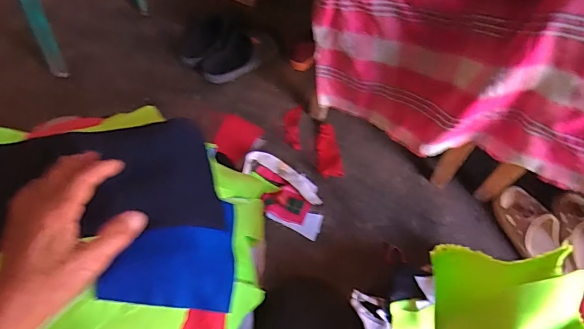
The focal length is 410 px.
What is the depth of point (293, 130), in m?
1.077
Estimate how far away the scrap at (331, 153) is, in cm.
102.9
